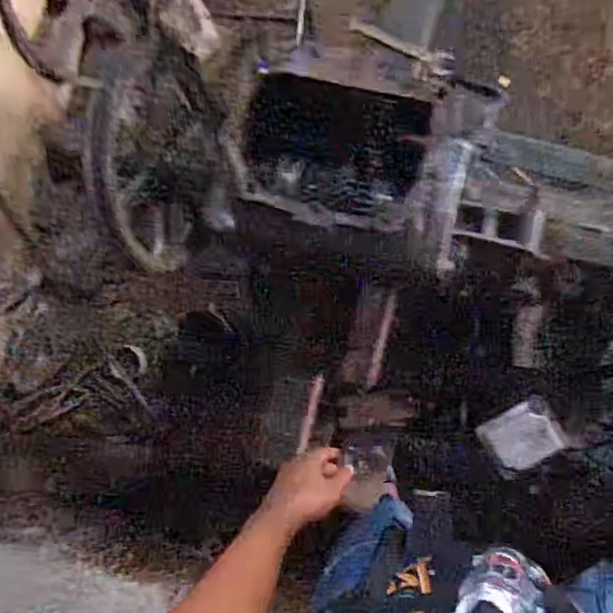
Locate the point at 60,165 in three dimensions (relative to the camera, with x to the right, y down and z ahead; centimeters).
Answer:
(-51.3, -28.5, 153.4)

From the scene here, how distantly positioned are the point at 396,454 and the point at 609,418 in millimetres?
256

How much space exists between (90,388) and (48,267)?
0.970ft

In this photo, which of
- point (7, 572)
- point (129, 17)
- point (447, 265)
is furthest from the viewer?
point (129, 17)

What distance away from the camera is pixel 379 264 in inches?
28.36

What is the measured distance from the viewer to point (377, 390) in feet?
2.426

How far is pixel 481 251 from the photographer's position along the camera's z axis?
700 millimetres

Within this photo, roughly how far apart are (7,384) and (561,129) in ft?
4.534

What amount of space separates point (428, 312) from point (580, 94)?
0.953m

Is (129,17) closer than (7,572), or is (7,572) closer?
(7,572)

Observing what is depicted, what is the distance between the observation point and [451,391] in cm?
72.9

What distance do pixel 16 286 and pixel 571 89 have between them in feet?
4.261

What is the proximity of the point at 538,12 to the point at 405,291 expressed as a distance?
3.413 feet

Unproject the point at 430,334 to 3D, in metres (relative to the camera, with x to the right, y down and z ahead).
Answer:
(0.152, 0.036, 0.730)

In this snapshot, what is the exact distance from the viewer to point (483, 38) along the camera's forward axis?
4.947ft

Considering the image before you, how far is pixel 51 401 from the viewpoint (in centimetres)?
156.3

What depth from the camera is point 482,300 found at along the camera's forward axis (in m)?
0.712

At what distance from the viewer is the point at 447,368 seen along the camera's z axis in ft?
2.392

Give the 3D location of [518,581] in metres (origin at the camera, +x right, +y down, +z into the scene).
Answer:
(0.170, 0.220, 0.445)

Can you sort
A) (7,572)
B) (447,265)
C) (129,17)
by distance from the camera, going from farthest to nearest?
(129,17) → (7,572) → (447,265)

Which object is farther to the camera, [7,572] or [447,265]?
[7,572]

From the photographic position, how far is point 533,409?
25.93 inches
